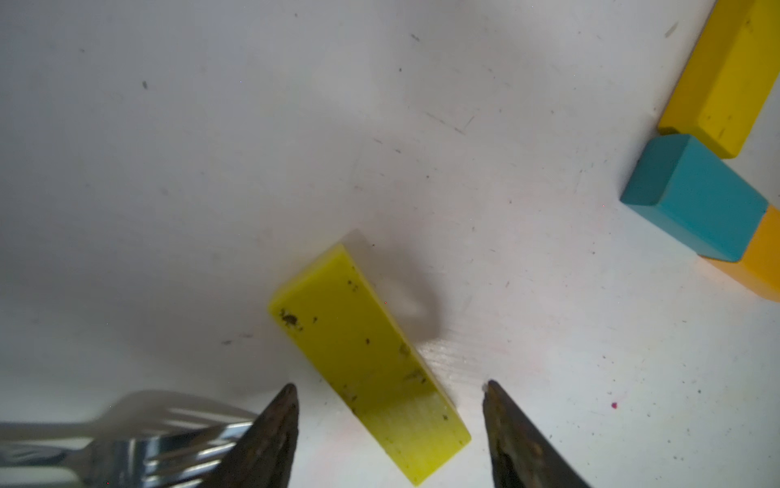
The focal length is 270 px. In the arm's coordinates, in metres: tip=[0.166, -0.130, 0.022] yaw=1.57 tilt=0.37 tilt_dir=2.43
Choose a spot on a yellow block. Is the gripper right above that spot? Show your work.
Yellow block: at (329, 310)
Where the gripper would land: (388, 393)
Offset right in the image ≈ -0.018 m
Offset up in the image ≈ 0.031 m
Image right, in the arm's axes = (cos(yaw), sin(yaw)) = (cos(1.57), sin(1.57)) = (0.001, 1.000)
Image up, in the arm's axes = (-sin(yaw), cos(yaw)) = (-1.000, 0.001)
Move = offset right × image right + offset up × image up = -0.018 × (0.001, 1.000) + 0.031 × (-1.000, 0.001) = (-0.031, -0.018) m
Goal = tip + move = (0.166, -0.130) + (-0.031, -0.018) = (0.135, -0.148) m
Distance to move = √((-0.031)² + (-0.018)²) = 0.036 m
Lined up (within 0.02 m)? 0.036 ≥ 0.02, so no
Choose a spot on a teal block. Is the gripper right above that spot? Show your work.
Teal block: at (686, 192)
Where the gripper would land: (388, 393)
Offset right in the image ≈ 0.123 m
Offset up in the image ≈ 0.063 m
Image right, in the arm's axes = (cos(yaw), sin(yaw)) = (cos(1.57), sin(1.57)) = (0.001, 1.000)
Image up, in the arm's axes = (-sin(yaw), cos(yaw)) = (-1.000, 0.001)
Move = offset right × image right + offset up × image up = 0.123 × (0.001, 1.000) + 0.063 × (-1.000, 0.001) = (-0.063, 0.123) m
Goal = tip + move = (0.166, -0.130) + (-0.063, 0.123) = (0.103, -0.007) m
Distance to move = √((-0.063)² + 0.123²) = 0.138 m
Lined up (within 0.02 m)? 0.138 ≥ 0.02, so no
